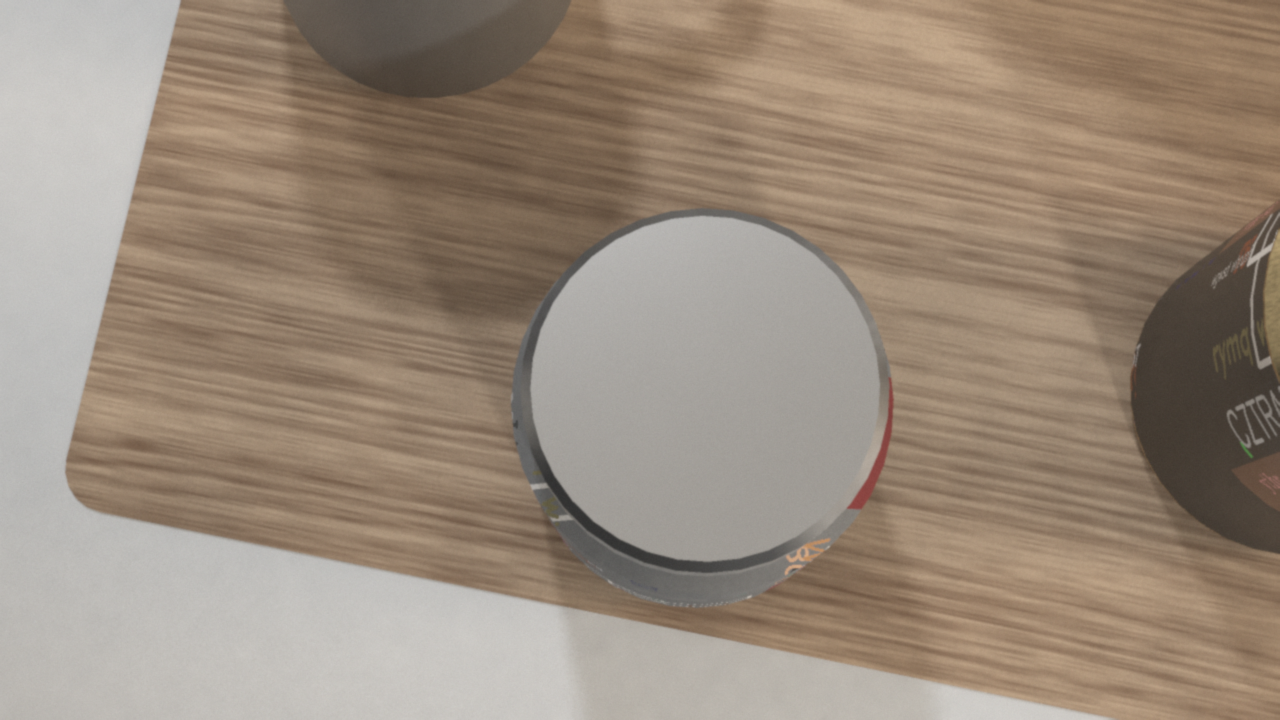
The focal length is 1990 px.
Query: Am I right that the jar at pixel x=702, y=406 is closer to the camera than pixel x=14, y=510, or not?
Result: yes
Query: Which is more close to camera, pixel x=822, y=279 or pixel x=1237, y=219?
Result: pixel x=822, y=279
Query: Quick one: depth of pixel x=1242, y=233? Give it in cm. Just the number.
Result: 40.2
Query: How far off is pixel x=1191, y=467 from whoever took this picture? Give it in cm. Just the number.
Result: 42.9
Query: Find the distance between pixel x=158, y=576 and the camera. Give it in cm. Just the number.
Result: 45.9
